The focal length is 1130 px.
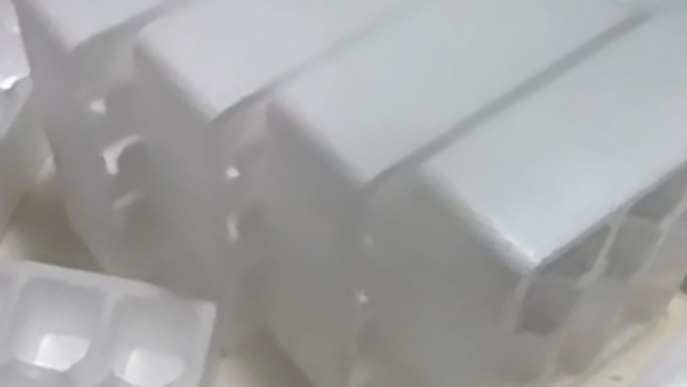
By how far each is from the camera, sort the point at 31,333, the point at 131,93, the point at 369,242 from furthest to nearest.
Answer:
the point at 31,333 > the point at 131,93 > the point at 369,242

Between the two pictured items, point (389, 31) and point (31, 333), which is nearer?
point (389, 31)

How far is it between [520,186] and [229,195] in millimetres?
176

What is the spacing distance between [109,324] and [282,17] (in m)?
0.213

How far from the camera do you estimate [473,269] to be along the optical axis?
50.6 centimetres

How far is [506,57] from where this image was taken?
1.830 ft

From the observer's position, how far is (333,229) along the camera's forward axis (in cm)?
56.6

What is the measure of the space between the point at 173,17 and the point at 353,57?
0.093 metres

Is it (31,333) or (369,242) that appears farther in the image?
(31,333)

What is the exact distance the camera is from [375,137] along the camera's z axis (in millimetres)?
522

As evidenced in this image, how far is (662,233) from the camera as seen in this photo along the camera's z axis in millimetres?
584

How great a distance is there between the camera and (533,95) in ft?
1.789

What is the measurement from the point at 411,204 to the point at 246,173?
0.127 m

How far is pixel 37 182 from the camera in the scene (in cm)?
76.8

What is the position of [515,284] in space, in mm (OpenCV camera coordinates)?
(71, 38, 487)

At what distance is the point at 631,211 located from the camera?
0.522m

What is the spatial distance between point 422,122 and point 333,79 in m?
0.049

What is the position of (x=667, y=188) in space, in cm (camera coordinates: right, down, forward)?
(14.6, -0.3, 53.1)

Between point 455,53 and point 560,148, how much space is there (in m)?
0.073

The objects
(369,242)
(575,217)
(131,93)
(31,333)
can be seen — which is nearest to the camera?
(575,217)

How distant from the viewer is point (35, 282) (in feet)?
2.170

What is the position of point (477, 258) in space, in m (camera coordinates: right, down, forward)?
(0.057, 0.028, 0.500)
